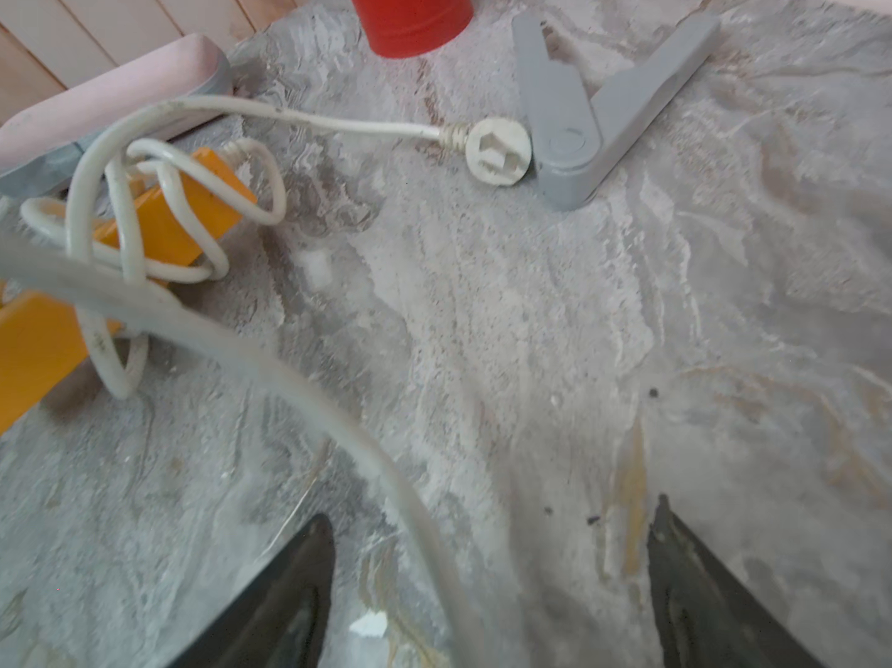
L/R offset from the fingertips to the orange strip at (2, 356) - 21.2 centimetres to the left
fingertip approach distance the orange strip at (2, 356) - 8.6 centimetres
